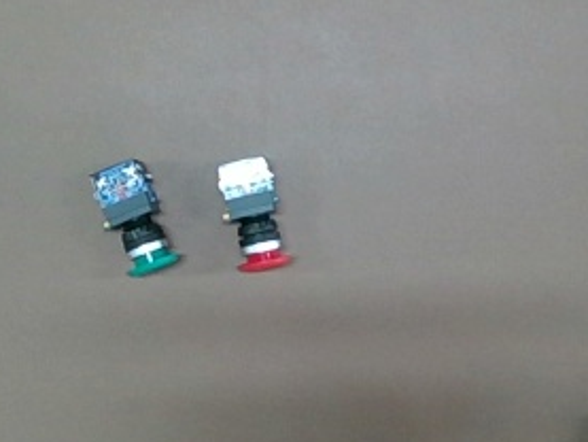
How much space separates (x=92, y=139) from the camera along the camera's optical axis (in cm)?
60.2

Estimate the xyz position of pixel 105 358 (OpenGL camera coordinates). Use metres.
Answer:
(-0.139, -0.101, -0.612)

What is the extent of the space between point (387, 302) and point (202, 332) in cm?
13.7

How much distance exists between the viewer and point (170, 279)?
60.7cm

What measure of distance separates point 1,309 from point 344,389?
0.26 m

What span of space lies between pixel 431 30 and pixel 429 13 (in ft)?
0.04

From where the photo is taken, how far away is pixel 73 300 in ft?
2.00

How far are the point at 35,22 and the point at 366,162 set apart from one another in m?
0.26

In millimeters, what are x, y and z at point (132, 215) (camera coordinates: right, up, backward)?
(-112, 4, -575)

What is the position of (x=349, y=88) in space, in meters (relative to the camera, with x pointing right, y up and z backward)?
(0.040, 0.096, -0.594)

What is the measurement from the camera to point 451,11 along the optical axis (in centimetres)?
58.7

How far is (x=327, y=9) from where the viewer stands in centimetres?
59.0

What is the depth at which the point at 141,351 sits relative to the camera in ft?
2.00

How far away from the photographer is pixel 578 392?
1.976 ft

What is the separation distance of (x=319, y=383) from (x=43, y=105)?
0.29 m

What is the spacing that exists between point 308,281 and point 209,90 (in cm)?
15.7

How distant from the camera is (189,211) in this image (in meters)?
0.60

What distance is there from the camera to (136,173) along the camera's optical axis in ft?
1.90
